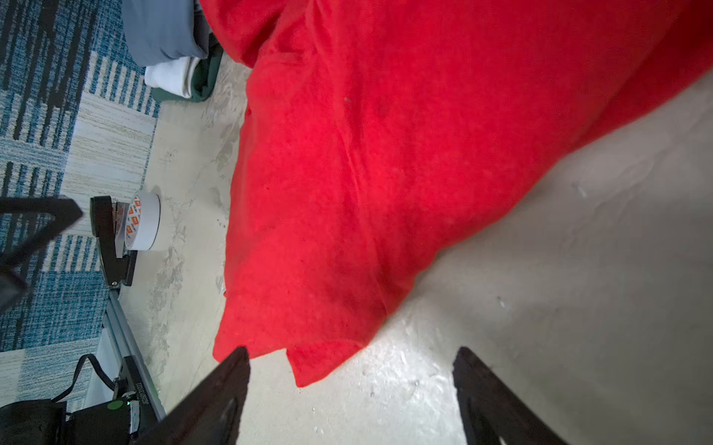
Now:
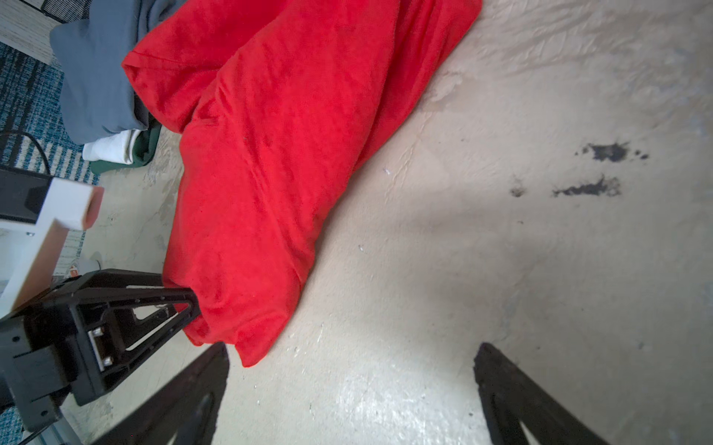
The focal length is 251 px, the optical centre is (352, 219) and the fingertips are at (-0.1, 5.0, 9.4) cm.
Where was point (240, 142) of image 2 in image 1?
[338, 104]
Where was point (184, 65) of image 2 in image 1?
out of view
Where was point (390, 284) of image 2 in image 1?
[551, 382]
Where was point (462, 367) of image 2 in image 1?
out of view
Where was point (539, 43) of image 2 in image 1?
out of view
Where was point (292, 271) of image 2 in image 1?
[377, 302]
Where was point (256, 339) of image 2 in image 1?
[315, 359]
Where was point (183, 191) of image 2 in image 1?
[246, 155]
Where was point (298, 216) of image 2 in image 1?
[409, 241]
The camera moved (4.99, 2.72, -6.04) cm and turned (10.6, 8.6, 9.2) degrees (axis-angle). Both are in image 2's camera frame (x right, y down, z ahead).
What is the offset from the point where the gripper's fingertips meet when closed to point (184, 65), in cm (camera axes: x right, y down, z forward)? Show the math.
Match in image 1: out of view, so can't triangulate
Estimated depth ≈ 20.2 cm
Right of the camera ≈ -13.6 cm
Down from the camera ≈ -11.7 cm
Offset = (right, down, depth) - fingertips = (-13.6, -11.7, 20.2) - (-0.1, 5.0, 9.4) = (-13.5, -16.7, 10.8) cm
Is that point where the fingertips would close? no
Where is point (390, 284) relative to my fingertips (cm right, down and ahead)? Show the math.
Match in image 1: (551, 382)
Lens distortion: small
With the camera's turn undone = (551, 382) rotated by (-10.6, -8.6, -9.2) degrees = (543, 399)
Parallax in x = 543 - 390 = 153 px
Pixels from centre = 543 - 352 = 191 px
Depth = (focal length · move right - pixels from centre · move ahead) / parallax = (251 · 4.99 - 191 · (-6.04)) / 153 = (1252.49 - (-1153.64)) / 153 = 2406.13 / 153 = 15.7 cm
Right of the camera ≈ 2.3 cm
Down from the camera ≈ 3.8 cm
Offset = (right, down, depth) - fingertips = (2.3, 3.8, 15.7) - (-0.1, 5.0, 9.4) = (2.4, -1.2, 6.3) cm
Is that point where the fingertips would close? no
